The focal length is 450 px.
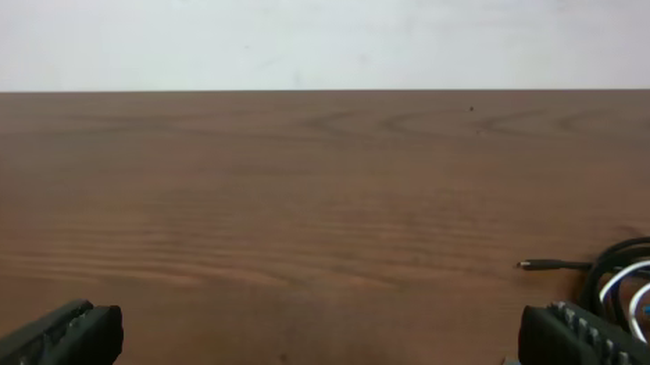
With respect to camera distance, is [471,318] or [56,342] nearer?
[56,342]

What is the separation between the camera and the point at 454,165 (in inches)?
17.58

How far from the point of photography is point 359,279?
326 millimetres

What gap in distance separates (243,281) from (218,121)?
266 millimetres

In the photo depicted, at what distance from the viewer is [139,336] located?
0.947 ft

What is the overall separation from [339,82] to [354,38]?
0.06 metres

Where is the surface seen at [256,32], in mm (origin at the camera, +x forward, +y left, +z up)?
(563, 87, 189)

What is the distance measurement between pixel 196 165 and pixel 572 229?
1.141 ft

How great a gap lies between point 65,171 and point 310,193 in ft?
0.83

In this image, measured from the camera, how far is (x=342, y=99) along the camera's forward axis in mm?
587

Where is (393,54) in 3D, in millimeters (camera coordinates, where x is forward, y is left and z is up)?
(578, -88, 165)

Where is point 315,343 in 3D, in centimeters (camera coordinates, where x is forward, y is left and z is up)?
(28.2, 0.6, -10.0)

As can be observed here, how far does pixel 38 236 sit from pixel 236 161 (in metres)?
0.19

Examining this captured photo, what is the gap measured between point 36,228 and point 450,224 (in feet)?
1.14

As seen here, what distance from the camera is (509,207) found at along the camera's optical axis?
1.279 feet

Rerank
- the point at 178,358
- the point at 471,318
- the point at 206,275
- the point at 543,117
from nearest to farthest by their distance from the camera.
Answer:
the point at 178,358
the point at 471,318
the point at 206,275
the point at 543,117

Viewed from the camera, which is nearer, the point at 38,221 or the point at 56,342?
the point at 56,342

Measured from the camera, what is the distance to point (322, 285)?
0.32 meters

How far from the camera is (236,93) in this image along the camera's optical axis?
608 millimetres

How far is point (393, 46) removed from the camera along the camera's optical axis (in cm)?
57.1

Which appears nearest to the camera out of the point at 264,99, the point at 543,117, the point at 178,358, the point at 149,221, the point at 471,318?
the point at 178,358

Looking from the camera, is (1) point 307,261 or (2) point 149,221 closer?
(1) point 307,261

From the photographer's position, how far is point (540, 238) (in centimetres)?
35.7
